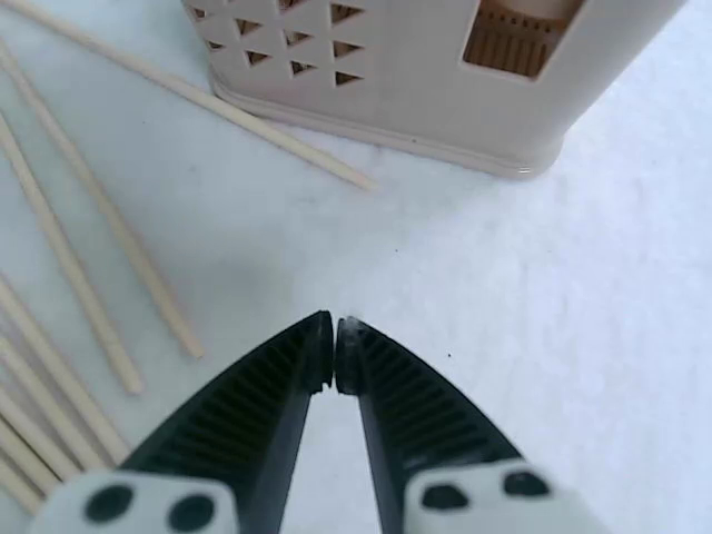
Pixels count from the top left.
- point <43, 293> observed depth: 194 millimeters
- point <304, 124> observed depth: 208 millimeters
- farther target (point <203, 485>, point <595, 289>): point <595, 289>
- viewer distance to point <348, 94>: 183 millimeters
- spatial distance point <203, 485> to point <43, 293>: 153 millimeters
